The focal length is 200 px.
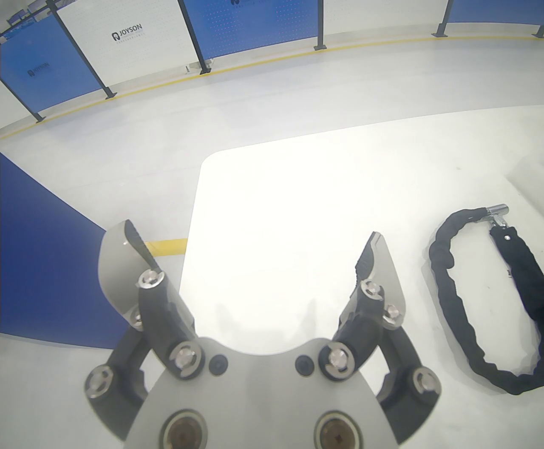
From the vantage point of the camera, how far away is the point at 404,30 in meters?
2.30

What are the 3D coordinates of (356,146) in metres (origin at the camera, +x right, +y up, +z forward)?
(0.201, 0.169, 0.436)

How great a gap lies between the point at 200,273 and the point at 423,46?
11.232 ft

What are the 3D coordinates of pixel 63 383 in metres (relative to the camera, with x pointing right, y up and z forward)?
(-1.032, -0.817, 0.927)

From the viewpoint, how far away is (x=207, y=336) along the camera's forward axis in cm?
27.4

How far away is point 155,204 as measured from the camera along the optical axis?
141.6 cm

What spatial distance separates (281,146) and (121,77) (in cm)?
359.3

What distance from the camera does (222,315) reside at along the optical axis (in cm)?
28.7

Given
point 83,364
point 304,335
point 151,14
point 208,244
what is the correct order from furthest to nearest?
1. point 151,14
2. point 83,364
3. point 208,244
4. point 304,335

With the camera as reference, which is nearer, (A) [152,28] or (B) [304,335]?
(B) [304,335]

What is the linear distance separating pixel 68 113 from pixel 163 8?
2188 millimetres

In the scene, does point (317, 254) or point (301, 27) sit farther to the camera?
point (301, 27)

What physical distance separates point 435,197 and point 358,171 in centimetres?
13.7

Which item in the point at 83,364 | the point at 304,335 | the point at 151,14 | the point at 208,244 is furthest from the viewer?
the point at 151,14

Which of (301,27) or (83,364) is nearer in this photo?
(83,364)

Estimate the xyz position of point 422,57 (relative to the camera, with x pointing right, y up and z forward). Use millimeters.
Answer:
(1688, 1783, 1979)

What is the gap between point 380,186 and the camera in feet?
1.21

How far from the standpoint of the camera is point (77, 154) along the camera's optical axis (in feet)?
6.72

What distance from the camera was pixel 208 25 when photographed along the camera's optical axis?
7.476 ft

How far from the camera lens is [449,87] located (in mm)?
1627

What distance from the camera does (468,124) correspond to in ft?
1.39

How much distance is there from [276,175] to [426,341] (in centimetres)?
35.4

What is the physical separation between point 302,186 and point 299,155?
0.09 metres
